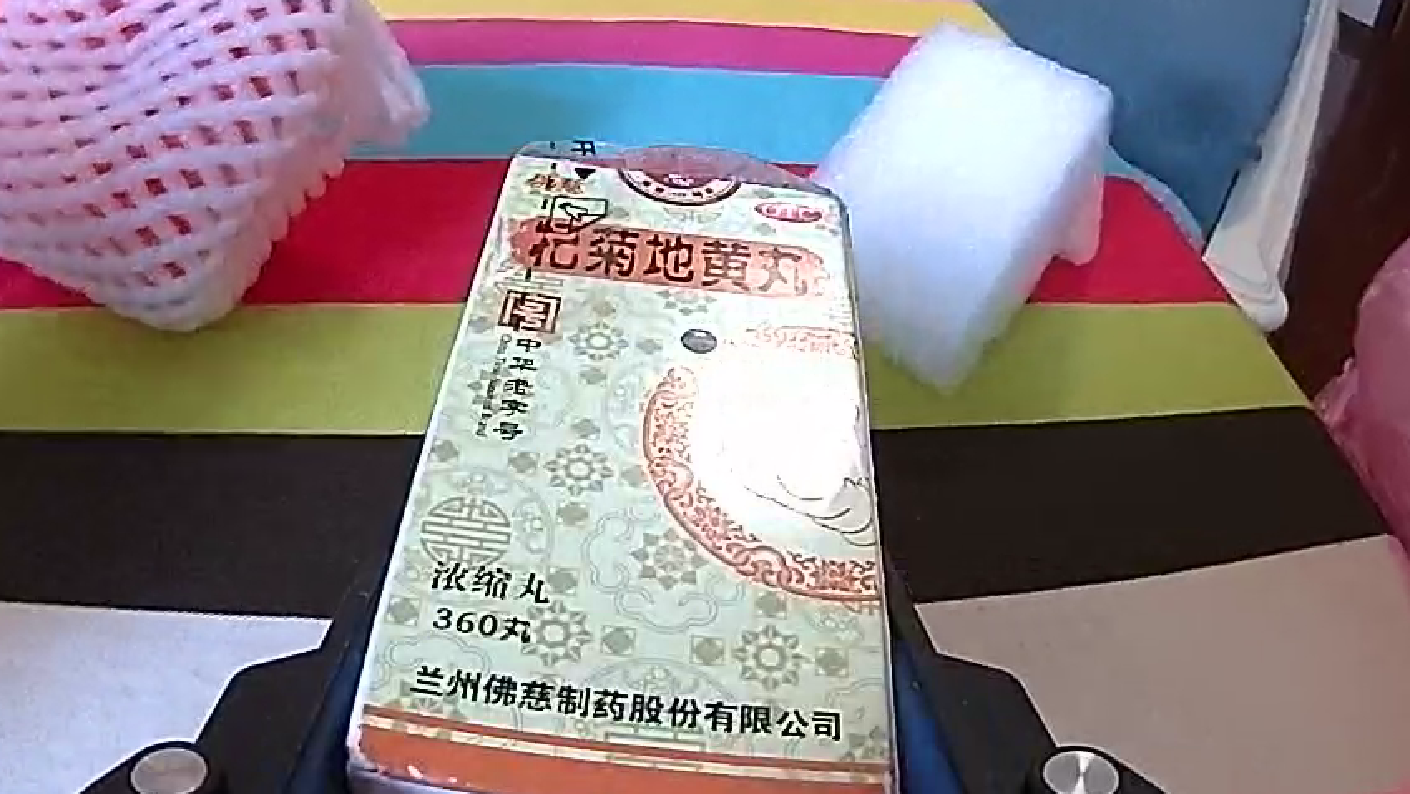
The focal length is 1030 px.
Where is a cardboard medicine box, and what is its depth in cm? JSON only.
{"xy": [620, 720], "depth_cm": 9.0}
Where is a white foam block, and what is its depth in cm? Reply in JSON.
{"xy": [970, 171], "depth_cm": 21.9}
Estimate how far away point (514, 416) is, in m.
0.117
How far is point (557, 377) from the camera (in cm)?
12.2
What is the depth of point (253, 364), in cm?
21.7
